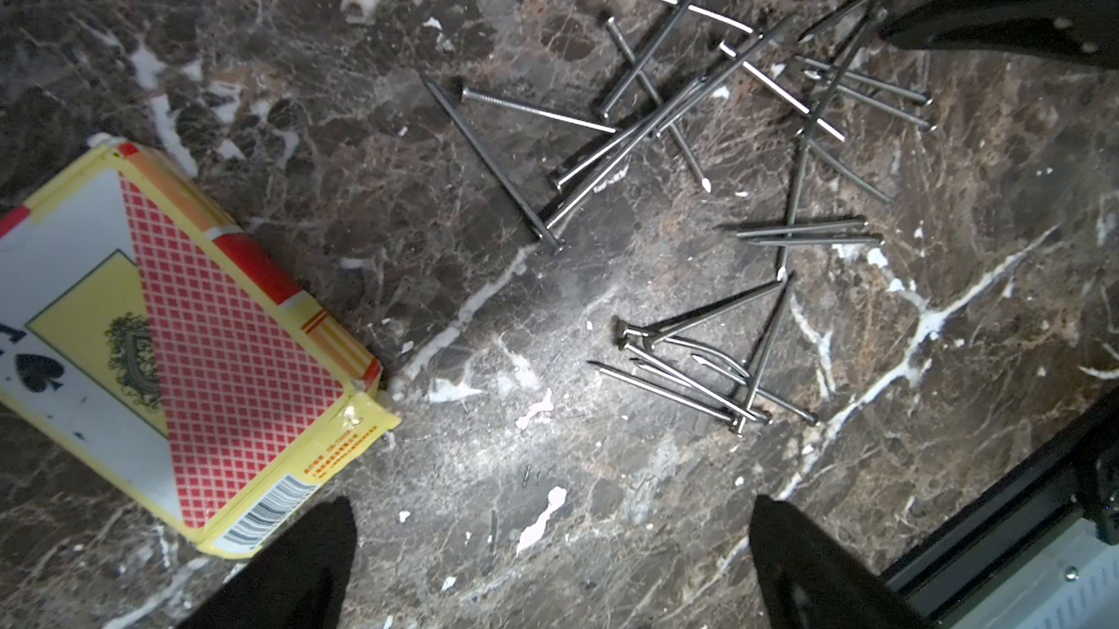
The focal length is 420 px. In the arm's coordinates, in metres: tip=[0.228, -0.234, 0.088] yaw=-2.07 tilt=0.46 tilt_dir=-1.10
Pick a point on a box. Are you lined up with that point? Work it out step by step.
Box: pixel (142, 334)
Where the gripper would land: (502, 399)
Gap right in the picture ~ -0.103 m
Gap up in the picture ~ 0.034 m
Picture right, in the arm's axes = (cos(yaw), sin(yaw)) = (cos(-2.07), sin(-2.07)) = (-0.479, -0.878)
Picture up, in the arm's axes = (-sin(yaw), cos(yaw)) = (0.878, -0.479)
Move = gap right * picture right + gap up * picture up = -0.103 * (-0.479, -0.878) + 0.034 * (0.878, -0.479) = (0.079, 0.074) m
New position = tip + move = (0.228, -0.234) + (0.079, 0.074) = (0.307, -0.160) m
Distance to move = sqrt(0.079**2 + 0.074**2) = 0.108 m
Lined up (within 0.02 m)? 0.108 >= 0.02, so no
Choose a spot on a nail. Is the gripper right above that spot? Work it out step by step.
Nail: pixel (436, 92)
Where the gripper would land: (502, 399)
Gap right in the picture ~ -0.022 m
Gap up in the picture ~ 0.105 m
Picture right, in the arm's axes = (cos(yaw), sin(yaw)) = (cos(-2.07), sin(-2.07)) = (-0.479, -0.878)
Picture up, in the arm's axes = (-sin(yaw), cos(yaw)) = (0.878, -0.479)
Move = gap right * picture right + gap up * picture up = -0.022 * (-0.479, -0.878) + 0.105 * (0.878, -0.479) = (0.103, -0.031) m
New position = tip + move = (0.228, -0.234) + (0.103, -0.031) = (0.331, -0.265) m
Distance to move = sqrt(0.103**2 + (-0.031)**2) = 0.108 m
Lined up (within 0.02 m)? 0.108 >= 0.02, so no
